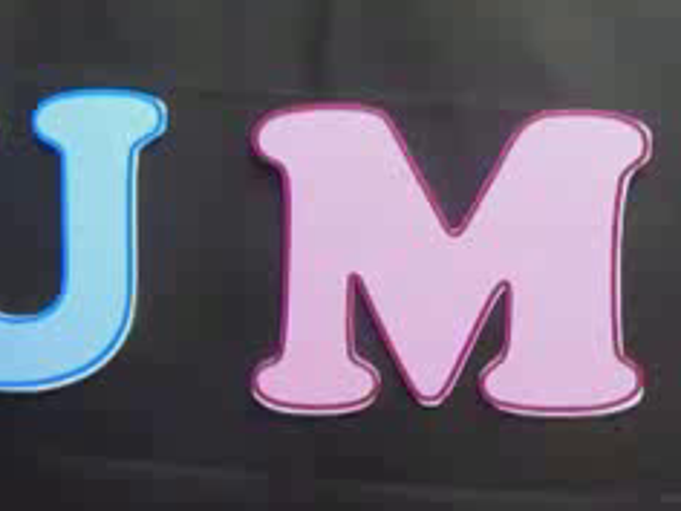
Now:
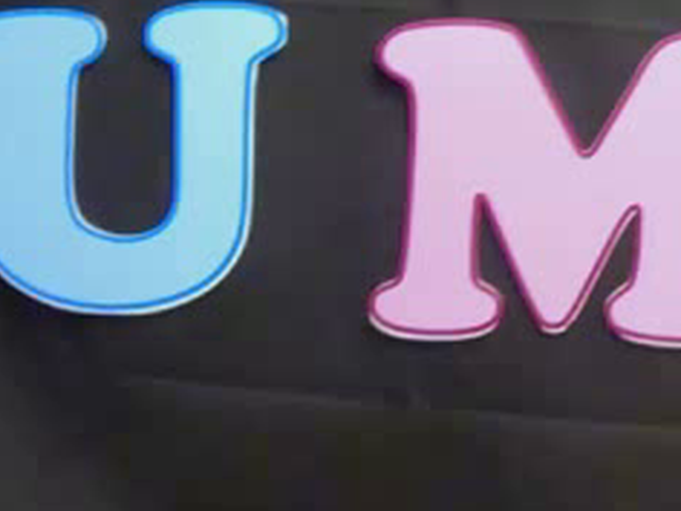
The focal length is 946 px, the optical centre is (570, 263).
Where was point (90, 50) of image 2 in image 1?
out of view
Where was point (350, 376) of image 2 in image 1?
[236, 448]
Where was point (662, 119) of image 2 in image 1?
[529, 197]
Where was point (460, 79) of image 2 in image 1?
[332, 163]
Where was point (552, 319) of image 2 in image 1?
[428, 392]
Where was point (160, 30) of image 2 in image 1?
[46, 117]
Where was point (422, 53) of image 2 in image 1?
[295, 138]
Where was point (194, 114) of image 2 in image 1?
[80, 199]
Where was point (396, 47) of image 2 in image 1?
[271, 132]
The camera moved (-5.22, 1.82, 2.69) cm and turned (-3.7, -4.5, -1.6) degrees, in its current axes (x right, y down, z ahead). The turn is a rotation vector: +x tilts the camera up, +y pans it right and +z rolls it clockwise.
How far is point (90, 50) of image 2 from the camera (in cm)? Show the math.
In image 1: out of view, so can't triangulate
Depth ≈ 79.4 cm
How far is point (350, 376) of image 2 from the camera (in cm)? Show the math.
In image 1: (236, 448)
Lens distortion: too large to triangulate
Depth ≈ 84.4 cm
